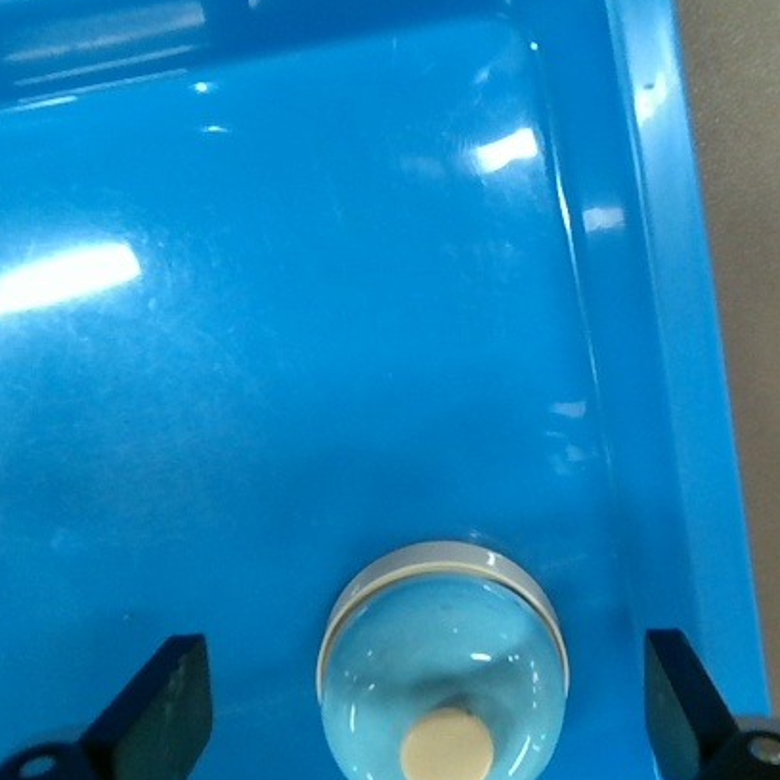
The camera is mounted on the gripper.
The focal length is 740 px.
Operator question: is the blue tray at [241, 354] on the right of the gripper? (Y/N)
N
how should u move the fingers to reach the light blue bell at [442, 698] (side, height, depth)
Measure in mm.
About 4 mm to the right, 12 mm down and 2 mm back.
How far in the gripper's pointing direction does the blue tray at [241, 354] lie beyond the fingertips, in mm?
30 mm or so.
